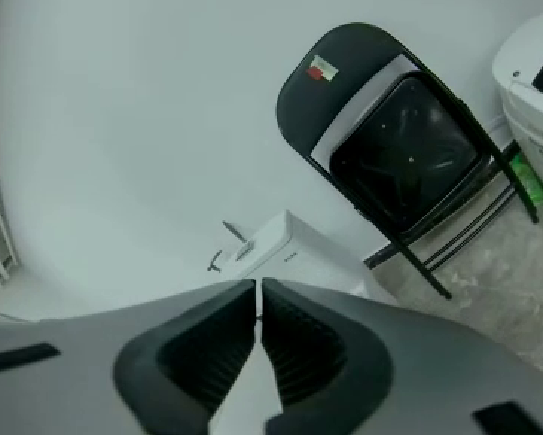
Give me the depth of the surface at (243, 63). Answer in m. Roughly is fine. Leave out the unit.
0.61
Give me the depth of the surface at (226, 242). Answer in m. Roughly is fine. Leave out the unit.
1.11
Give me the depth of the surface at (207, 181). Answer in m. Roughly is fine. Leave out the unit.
0.91
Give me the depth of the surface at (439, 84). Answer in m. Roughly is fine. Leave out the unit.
0.47
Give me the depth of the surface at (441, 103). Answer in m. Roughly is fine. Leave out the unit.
0.53
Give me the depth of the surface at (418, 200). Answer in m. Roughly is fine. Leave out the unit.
0.69
